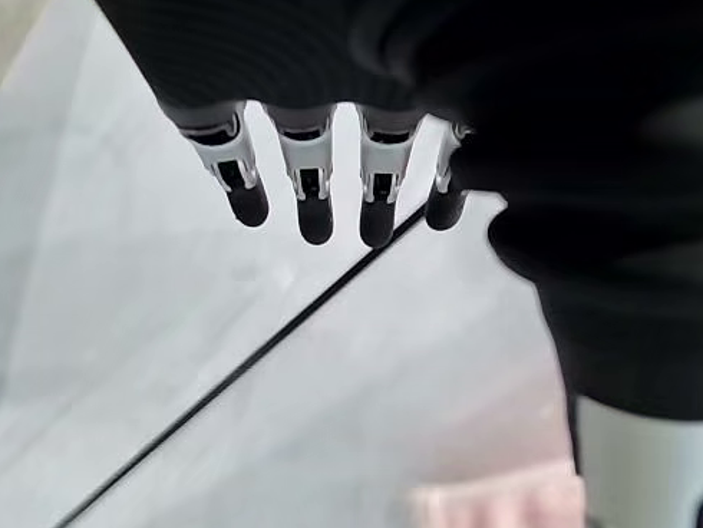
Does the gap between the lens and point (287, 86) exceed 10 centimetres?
No.
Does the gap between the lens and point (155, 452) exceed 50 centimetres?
No.
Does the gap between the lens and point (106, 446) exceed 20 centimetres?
Yes.
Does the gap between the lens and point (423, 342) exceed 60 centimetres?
No.
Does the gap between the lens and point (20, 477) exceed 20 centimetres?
Yes.
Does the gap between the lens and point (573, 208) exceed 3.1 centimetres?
Yes.
